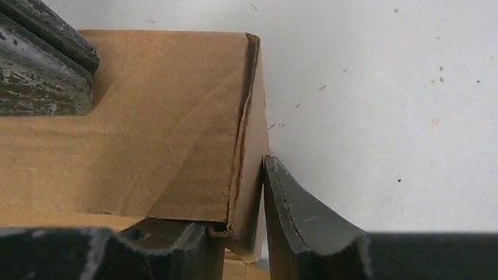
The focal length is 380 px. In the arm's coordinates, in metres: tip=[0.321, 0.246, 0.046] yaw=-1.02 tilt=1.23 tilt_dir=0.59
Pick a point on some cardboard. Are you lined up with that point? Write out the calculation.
Cardboard: at (171, 143)
Where the gripper would land, going straight down: (246, 157)
Error right in the image: about -0.012 m
Error up in the image: about -0.009 m (measured parallel to the ground, though from here the point appears above the landing spot)
Image right, in the arm's axes = (cos(yaw), sin(yaw)) = (cos(-1.02), sin(-1.02)) = (0.523, -0.852)
Image up, in the arm's axes = (-sin(yaw), cos(yaw)) = (0.852, 0.523)
Move = error right * image right + error up * image up = -0.012 * (0.523, -0.852) + (-0.009) * (0.852, 0.523) = (-0.014, 0.006) m
New position = tip + move = (0.321, 0.246) + (-0.014, 0.006) = (0.307, 0.252) m
Distance to move = sqrt((-0.014)^2 + 0.006^2) = 0.015 m
Lined up (within 0.02 m)? 0.015 < 0.02, so yes
